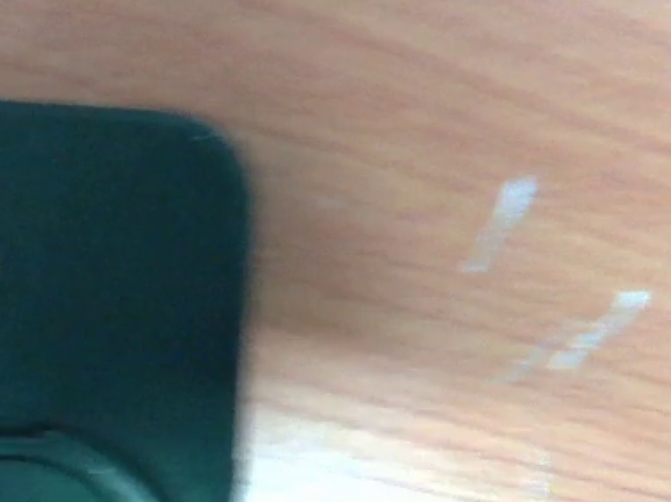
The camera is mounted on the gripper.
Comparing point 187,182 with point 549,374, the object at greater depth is point 549,374.
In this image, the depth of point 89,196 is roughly 10.0 cm.
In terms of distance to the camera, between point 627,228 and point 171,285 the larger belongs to point 627,228.
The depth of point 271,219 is 12.1 cm.
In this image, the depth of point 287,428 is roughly 12.6 cm.
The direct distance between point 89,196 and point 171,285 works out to 1.8 cm.
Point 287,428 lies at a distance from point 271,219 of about 3.8 cm.
